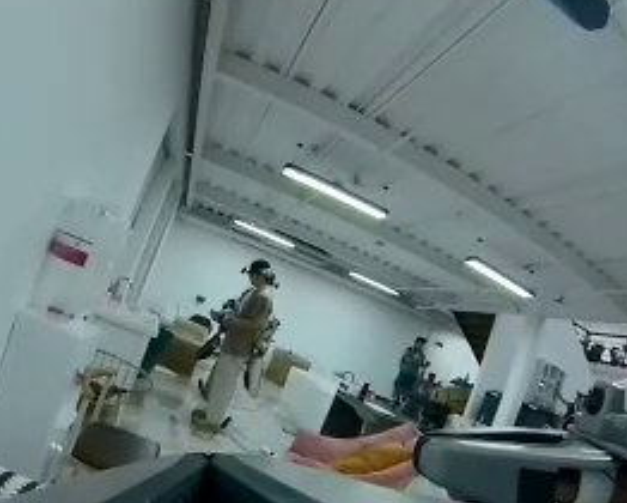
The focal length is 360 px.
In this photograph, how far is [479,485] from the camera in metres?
0.17

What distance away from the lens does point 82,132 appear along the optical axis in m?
1.12

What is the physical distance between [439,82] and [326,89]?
33.29 inches

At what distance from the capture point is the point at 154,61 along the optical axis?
164.4 centimetres

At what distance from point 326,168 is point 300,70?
1.54m

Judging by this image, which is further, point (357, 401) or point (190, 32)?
point (357, 401)

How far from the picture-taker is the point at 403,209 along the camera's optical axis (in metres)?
4.40

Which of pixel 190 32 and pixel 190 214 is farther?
pixel 190 214

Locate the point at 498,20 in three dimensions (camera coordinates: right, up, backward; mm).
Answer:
(1011, 1174, -1713)

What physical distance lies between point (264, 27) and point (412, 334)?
13.509ft

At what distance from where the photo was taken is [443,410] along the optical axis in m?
4.77

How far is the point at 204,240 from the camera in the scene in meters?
4.30

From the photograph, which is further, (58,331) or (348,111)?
(348,111)

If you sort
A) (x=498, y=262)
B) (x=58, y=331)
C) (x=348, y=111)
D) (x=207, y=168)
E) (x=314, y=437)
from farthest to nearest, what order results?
(x=498, y=262)
(x=207, y=168)
(x=348, y=111)
(x=314, y=437)
(x=58, y=331)

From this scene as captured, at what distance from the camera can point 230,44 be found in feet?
8.03

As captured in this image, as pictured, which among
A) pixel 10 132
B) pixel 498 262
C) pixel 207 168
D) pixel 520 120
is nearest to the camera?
pixel 10 132

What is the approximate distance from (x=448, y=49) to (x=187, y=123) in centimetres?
251.2

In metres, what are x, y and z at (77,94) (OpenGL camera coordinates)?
(-0.741, 0.541, -0.967)

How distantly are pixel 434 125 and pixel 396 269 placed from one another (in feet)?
8.14

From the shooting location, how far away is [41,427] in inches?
38.40

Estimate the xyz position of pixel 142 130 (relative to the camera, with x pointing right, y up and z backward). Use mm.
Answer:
(-980, 744, -1924)

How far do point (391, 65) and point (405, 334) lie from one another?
11.682ft

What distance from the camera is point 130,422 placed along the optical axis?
90.62 inches
